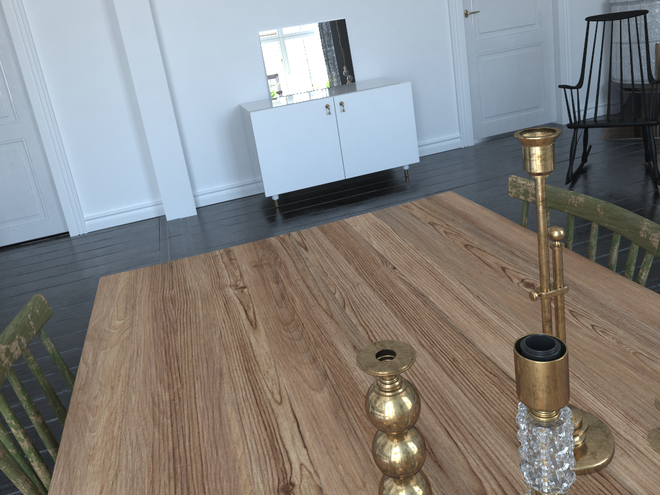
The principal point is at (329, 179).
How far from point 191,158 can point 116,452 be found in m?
3.68

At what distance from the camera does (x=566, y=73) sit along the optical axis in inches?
202

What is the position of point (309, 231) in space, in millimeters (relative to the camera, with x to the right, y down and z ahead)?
(-58, 143, 1582)

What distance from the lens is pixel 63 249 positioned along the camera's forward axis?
3982 millimetres

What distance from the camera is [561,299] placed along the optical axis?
2.17ft

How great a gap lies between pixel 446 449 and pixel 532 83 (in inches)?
192

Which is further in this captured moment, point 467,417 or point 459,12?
point 459,12

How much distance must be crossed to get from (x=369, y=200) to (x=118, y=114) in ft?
6.34

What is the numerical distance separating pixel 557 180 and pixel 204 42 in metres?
2.70

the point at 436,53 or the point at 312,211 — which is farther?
the point at 436,53

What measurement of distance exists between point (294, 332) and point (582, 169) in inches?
134

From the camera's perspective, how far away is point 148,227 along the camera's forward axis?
4.16 m

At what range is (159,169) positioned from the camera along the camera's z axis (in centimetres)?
413

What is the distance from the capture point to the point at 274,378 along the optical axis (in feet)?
3.10

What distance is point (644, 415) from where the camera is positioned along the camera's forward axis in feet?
2.44

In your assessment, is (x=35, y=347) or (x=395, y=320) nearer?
(x=395, y=320)

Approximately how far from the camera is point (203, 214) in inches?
168

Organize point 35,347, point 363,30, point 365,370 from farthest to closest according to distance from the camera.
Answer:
point 363,30 > point 35,347 > point 365,370

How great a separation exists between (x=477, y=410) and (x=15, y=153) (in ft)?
13.5

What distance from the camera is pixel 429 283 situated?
1.18m

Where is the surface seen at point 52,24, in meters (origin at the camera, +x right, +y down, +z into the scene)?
(-1.91, -1.07, 3.90)

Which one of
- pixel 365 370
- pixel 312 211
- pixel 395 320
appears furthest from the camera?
pixel 312 211

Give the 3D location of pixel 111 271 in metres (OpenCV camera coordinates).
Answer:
(-1.33, 0.56, 3.44)
